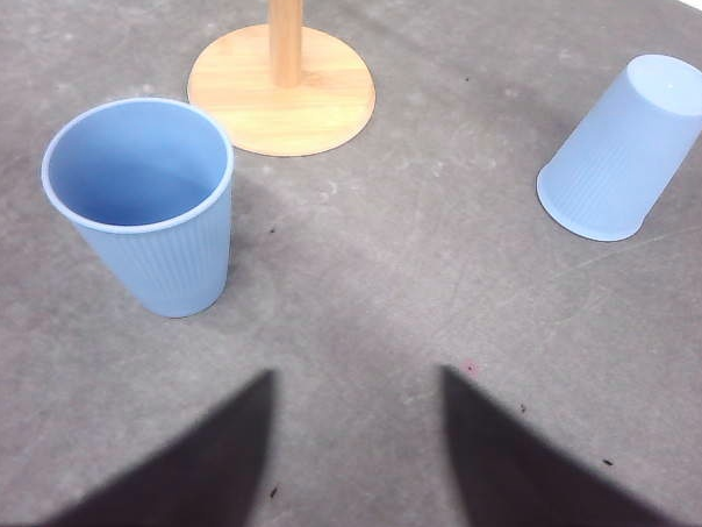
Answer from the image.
Query: What distance is the point at (x=177, y=333) from the camera at?
Result: 0.313 m
Query: I need to know which is nearer the camera, the point at (x=69, y=293) or the point at (x=442, y=19).
Result: The point at (x=69, y=293)
Query: Taking depth into account, what's the distance between the point at (x=544, y=334) and the point at (x=69, y=293)?
Result: 0.295 m
